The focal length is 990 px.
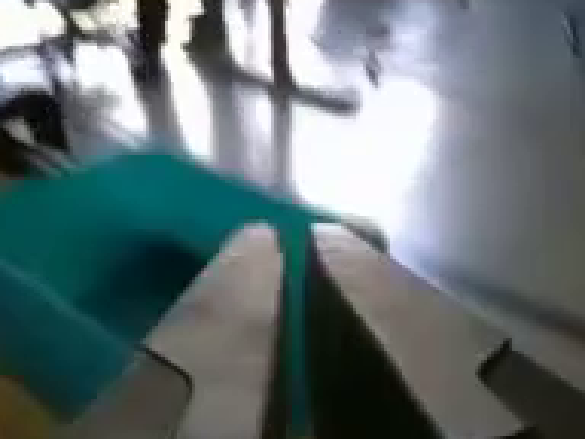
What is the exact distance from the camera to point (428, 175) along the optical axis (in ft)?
9.24

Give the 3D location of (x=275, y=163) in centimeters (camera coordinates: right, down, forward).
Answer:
(-5.3, -17.1, 295.2)

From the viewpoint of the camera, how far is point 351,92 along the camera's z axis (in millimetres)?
3503

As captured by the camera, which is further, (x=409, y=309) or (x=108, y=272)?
(x=108, y=272)

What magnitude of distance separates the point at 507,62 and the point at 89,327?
356.8 cm

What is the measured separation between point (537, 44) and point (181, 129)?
1551 millimetres

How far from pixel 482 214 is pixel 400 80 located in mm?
1165

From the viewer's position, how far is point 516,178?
9.084ft

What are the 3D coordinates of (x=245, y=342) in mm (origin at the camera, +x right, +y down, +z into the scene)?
(-4, 9, 76)

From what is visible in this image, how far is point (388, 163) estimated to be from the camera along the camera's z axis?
9.597ft

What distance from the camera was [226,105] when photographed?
346.6 centimetres

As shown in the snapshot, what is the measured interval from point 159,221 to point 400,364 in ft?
1.51

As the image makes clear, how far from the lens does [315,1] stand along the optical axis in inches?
182.15

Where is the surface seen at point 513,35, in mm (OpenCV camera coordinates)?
(903, -762, 4092)

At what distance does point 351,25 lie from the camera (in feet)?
14.32

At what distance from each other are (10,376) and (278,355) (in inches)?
15.44

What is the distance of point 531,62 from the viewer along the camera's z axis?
3.74 meters

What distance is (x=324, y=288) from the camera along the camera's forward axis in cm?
9.2
